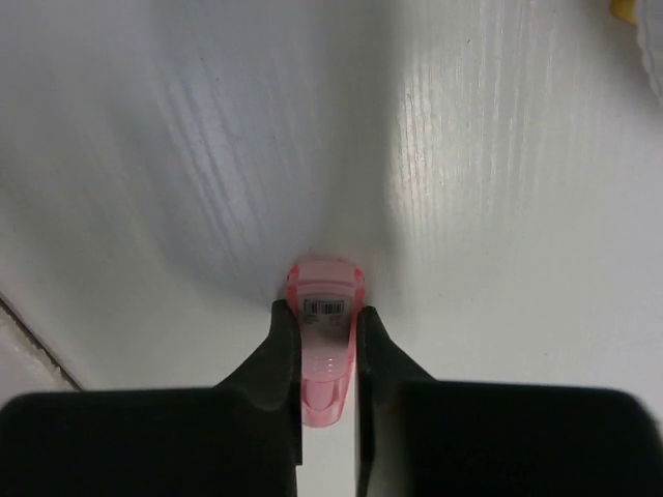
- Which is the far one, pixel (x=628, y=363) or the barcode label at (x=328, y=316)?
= pixel (x=628, y=363)
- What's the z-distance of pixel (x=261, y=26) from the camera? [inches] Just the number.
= 3.8
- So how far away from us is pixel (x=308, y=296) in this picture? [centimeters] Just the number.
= 13.1
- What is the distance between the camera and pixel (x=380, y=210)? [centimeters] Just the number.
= 12.5
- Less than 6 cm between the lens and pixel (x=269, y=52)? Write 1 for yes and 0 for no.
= 0
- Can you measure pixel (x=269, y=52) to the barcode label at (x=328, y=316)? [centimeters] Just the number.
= 7.9
